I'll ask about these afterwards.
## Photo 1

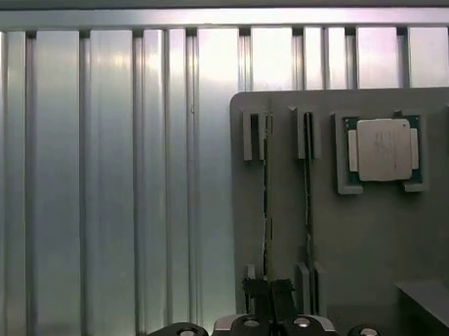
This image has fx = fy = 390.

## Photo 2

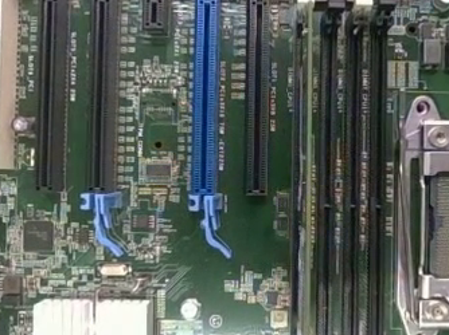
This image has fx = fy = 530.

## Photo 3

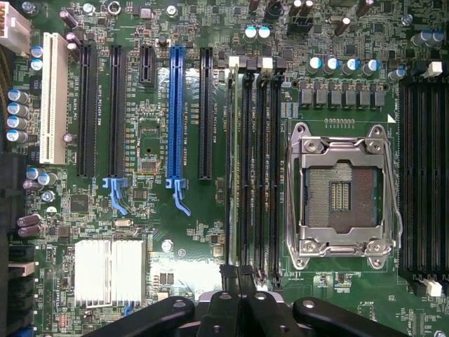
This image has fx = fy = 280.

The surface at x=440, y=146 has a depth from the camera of 201 mm.
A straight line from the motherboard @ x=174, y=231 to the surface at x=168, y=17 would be 155 mm long.
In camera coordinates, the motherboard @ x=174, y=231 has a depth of 196 mm.
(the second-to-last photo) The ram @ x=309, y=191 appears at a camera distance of 215 mm.
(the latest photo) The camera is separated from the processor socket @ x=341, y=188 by 197 mm.
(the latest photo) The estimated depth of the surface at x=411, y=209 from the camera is 199 mm.
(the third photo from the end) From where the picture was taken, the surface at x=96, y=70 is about 289 mm away.
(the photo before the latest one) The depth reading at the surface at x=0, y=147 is 216 mm.
